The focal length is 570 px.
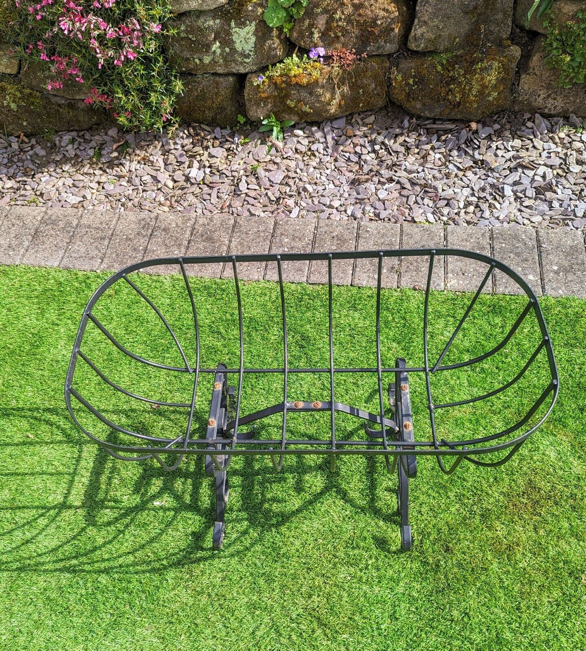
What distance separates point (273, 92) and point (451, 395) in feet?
7.56

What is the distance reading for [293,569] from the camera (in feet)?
7.34

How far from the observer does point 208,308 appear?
3.10m

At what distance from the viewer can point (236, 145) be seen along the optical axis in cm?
387

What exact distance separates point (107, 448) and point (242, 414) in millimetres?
1001

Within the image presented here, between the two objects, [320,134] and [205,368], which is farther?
[320,134]

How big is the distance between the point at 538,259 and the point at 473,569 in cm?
173

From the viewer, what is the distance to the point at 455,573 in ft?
7.18

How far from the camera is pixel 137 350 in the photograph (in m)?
2.94

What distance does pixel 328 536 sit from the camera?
7.61 feet

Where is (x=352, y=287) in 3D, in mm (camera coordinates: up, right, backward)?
(207, 324, -3113)

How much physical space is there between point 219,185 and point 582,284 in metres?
2.24

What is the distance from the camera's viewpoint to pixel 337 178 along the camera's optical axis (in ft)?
12.0

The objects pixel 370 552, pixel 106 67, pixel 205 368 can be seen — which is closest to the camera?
pixel 370 552

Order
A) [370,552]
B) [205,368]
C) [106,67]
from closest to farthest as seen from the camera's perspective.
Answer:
[370,552], [205,368], [106,67]

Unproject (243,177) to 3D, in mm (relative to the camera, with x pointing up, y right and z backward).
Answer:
(970, -322, -3707)

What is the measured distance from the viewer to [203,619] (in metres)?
2.13

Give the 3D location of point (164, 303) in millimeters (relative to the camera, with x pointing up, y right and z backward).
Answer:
(123, -708, -3133)

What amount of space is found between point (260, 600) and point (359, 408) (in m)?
0.90

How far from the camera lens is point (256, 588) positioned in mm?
2199

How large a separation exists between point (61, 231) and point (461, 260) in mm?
2405

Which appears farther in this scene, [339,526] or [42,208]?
[42,208]

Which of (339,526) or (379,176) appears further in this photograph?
(379,176)
